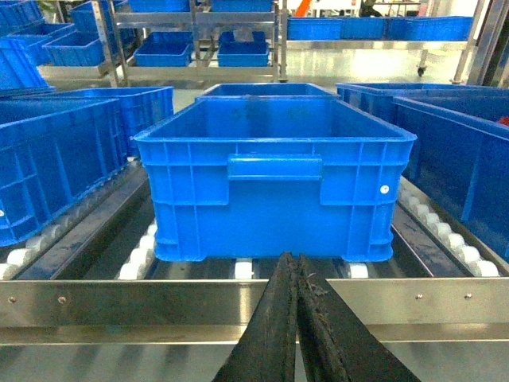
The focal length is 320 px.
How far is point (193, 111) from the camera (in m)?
0.63
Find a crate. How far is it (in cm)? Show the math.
Location: (255, 177)
Edges: (149, 178), (398, 178)
Size in the image = 398 − 149 = 249 px
Real size ≈ 29.0 cm
Depth = focal length × real size ÷ size in the image = 320 × 29.0 ÷ 249 = 37.3 cm
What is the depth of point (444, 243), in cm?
48.3
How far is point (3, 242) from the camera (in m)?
0.44
